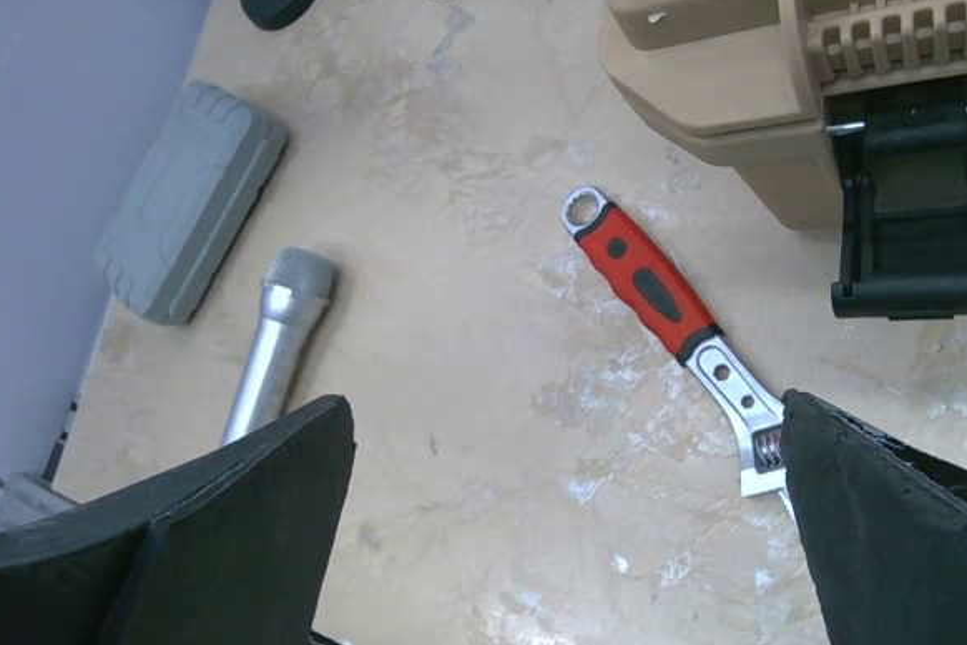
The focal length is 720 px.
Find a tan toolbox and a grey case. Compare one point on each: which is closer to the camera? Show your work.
Tan toolbox: at (939, 70), depth ≈ 19.9 cm
Grey case: at (215, 153), depth ≈ 59.3 cm
Comparison: 19.9 < 59.3
Closer: tan toolbox
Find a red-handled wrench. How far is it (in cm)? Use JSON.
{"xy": [630, 261], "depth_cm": 41.6}
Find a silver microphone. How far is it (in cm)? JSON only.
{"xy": [298, 283], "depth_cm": 51.7}
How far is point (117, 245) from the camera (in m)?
0.629
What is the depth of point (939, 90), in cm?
21.0
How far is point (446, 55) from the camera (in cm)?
55.4
